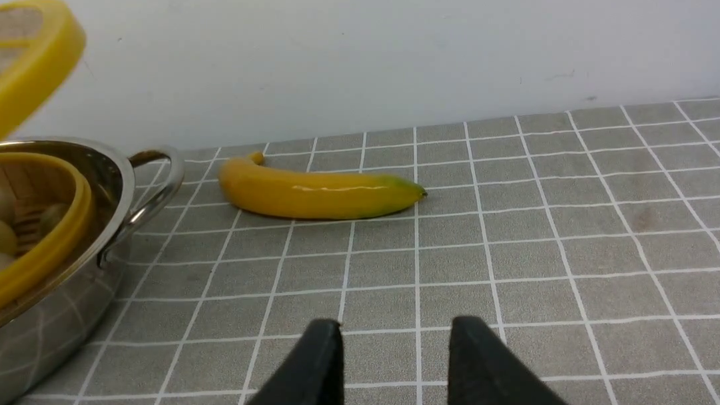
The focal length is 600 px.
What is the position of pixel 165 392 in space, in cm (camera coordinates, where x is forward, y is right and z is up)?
(35.2, -11.2, -11.0)

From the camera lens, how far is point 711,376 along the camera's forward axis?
295 millimetres

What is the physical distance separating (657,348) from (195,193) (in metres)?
0.377

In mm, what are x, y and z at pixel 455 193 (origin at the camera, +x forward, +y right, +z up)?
(465, 74, 7)

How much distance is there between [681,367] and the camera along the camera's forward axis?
30.2 centimetres

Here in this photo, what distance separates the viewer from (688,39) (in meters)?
0.499

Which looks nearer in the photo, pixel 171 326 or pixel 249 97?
pixel 171 326

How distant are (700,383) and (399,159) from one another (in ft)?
0.958

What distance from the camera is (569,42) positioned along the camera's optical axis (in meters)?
0.508

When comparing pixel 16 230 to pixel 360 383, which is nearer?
pixel 360 383

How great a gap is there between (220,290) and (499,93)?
0.979 ft

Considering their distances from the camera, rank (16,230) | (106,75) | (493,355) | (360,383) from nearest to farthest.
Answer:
(493,355) < (360,383) < (16,230) < (106,75)

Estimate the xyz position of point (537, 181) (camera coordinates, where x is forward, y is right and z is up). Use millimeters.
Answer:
(459, 136, 16)

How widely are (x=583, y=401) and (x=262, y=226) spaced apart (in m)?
0.272

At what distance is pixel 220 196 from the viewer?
51.9 centimetres

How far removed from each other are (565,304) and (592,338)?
1.15 inches

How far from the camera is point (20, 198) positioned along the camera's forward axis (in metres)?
0.472

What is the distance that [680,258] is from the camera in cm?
36.6

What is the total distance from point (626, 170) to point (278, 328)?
0.281 meters

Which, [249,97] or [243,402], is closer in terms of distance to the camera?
[243,402]

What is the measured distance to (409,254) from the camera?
41.6 centimetres

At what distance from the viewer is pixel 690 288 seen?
0.345 m

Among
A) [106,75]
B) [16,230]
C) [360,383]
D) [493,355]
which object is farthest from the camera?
[106,75]
